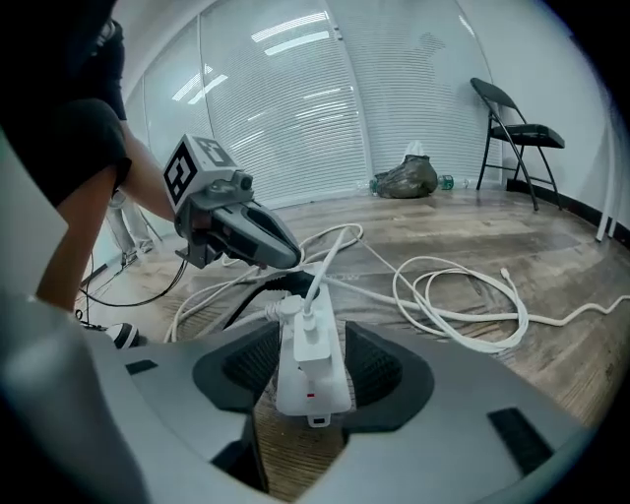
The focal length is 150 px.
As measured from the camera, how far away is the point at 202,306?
0.238m

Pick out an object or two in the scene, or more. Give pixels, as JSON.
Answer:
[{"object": "charger", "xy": [311, 339]}]

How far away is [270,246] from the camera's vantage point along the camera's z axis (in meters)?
0.154

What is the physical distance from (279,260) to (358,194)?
89.0 centimetres

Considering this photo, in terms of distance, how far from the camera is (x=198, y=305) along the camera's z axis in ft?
0.771

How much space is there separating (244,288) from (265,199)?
3.212 ft

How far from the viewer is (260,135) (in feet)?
2.820

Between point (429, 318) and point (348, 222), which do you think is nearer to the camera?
point (429, 318)

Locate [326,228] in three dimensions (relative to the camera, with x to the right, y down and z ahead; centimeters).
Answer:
(4.0, -6.7, 46.8)

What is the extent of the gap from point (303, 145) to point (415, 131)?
0.722 m

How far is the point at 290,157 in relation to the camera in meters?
0.904

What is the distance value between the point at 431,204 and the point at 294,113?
95.1 centimetres

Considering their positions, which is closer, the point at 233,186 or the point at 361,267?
the point at 233,186

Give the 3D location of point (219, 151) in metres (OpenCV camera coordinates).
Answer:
(-0.123, -0.129, 0.153)

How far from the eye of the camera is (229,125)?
33.31 inches

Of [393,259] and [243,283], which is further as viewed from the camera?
[243,283]

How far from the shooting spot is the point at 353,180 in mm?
900

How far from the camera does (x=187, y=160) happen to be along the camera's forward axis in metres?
0.108
